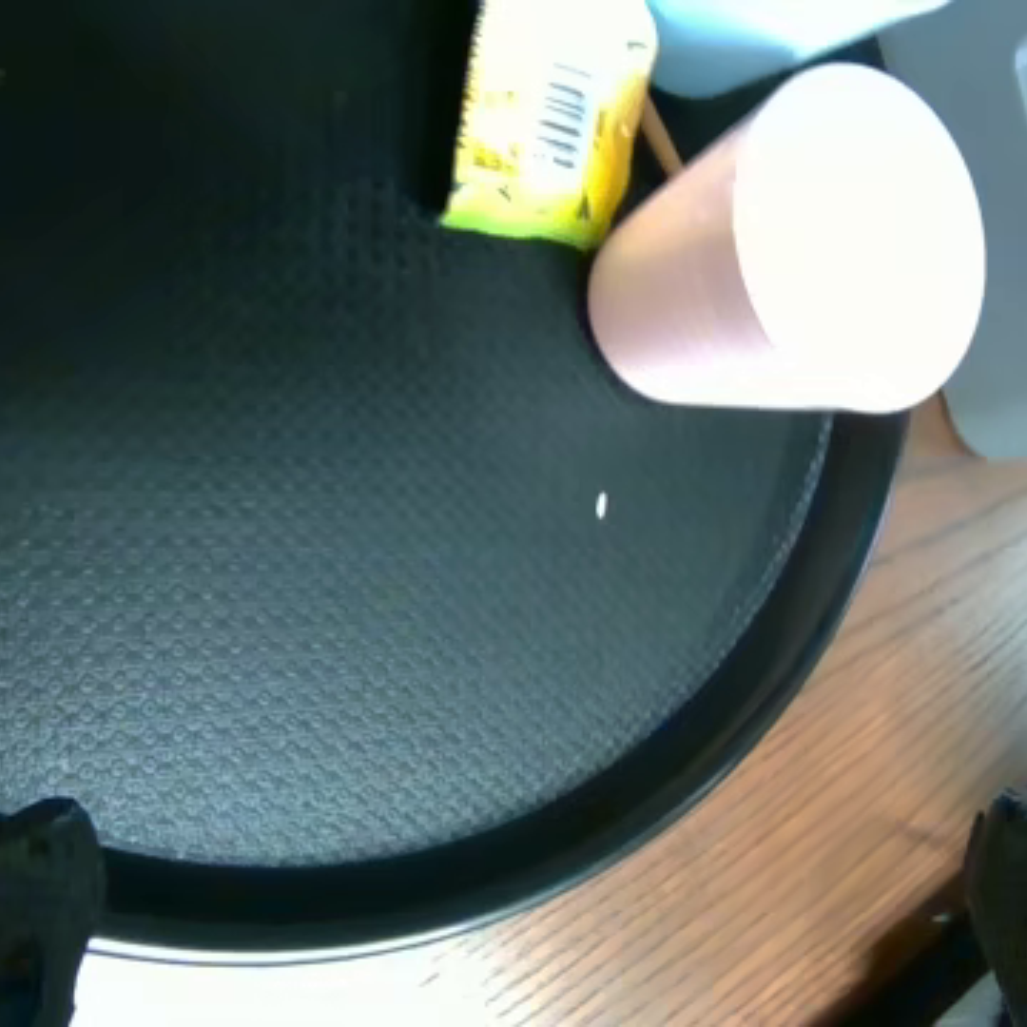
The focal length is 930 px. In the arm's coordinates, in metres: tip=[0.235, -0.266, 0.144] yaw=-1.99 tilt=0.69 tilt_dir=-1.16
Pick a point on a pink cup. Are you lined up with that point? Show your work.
Pink cup: pixel (788, 283)
Where the gripper would land if it went straight down: (238, 665)
Gap right in the picture ~ 0.095 m
Gap up in the picture ~ 0.087 m
Picture right, in the arm's axes = (cos(yaw), sin(yaw)) = (cos(-1.99), sin(-1.99)) = (-0.407, -0.913)
Picture up, in the arm's axes = (-sin(yaw), cos(yaw)) = (0.913, -0.407)
Move = gap right * picture right + gap up * picture up = 0.095 * (-0.407, -0.913) + 0.087 * (0.913, -0.407) = (0.041, -0.122) m
Target = tip + move = (0.235, -0.266) + (0.041, -0.122) = (0.276, -0.388) m
Distance to move = sqrt(0.041**2 + (-0.122)**2) = 0.129 m
Lined up (within 0.02 m)? 0.129 >= 0.02, so no
